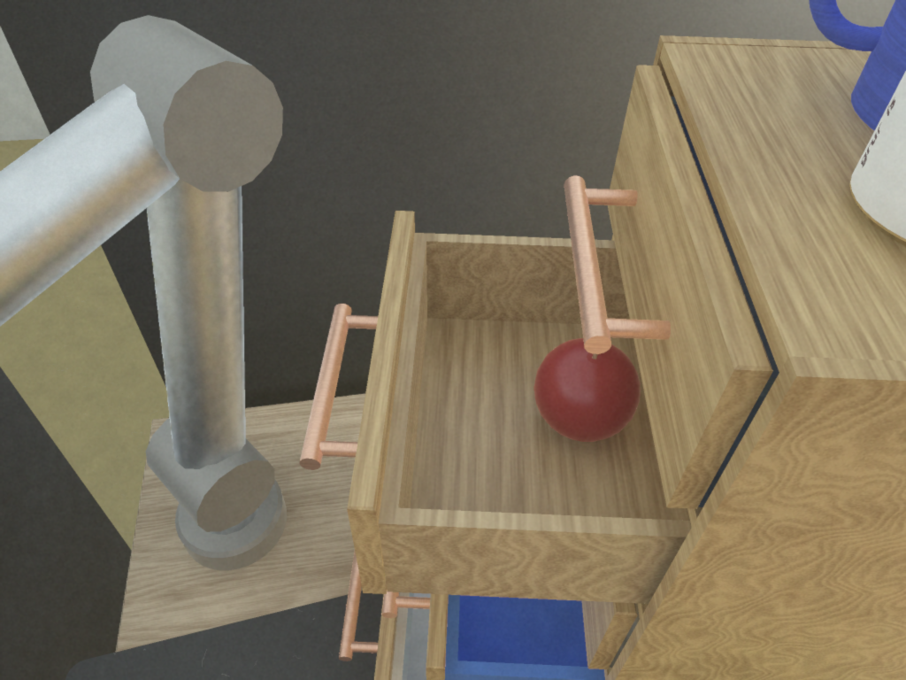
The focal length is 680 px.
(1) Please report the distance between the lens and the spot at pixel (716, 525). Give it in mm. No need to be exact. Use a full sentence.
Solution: From the viewpoint of this photo, the spot at pixel (716, 525) is 259 millimetres away.
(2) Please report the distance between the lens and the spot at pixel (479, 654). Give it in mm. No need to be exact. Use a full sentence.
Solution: From the viewpoint of this photo, the spot at pixel (479, 654) is 513 millimetres away.
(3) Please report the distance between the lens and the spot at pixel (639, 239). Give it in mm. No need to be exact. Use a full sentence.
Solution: From the viewpoint of this photo, the spot at pixel (639, 239) is 334 millimetres away.
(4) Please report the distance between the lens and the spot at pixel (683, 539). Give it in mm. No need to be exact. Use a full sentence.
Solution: From the viewpoint of this photo, the spot at pixel (683, 539) is 296 millimetres away.
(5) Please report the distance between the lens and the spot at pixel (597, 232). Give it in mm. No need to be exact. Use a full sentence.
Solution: From the viewpoint of this photo, the spot at pixel (597, 232) is 827 millimetres away.
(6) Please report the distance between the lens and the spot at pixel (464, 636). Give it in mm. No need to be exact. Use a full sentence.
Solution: From the viewpoint of this photo, the spot at pixel (464, 636) is 522 millimetres away.
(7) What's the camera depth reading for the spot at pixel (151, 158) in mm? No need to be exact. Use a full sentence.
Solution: The spot at pixel (151, 158) sits 390 millimetres from the camera.
